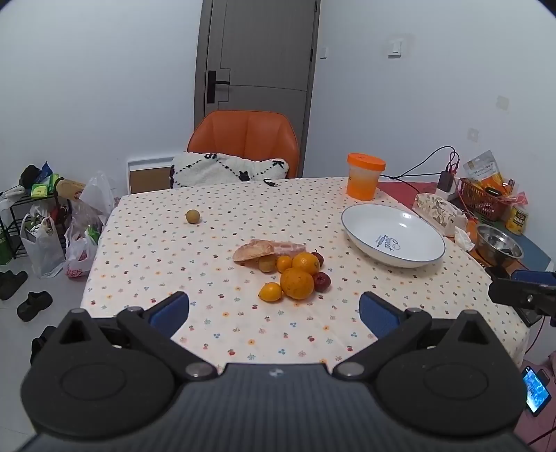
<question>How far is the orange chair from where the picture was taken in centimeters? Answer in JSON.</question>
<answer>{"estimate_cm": 108.9}</answer>
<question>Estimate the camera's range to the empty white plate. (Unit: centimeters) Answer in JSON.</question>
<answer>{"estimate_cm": 48.2}</answer>
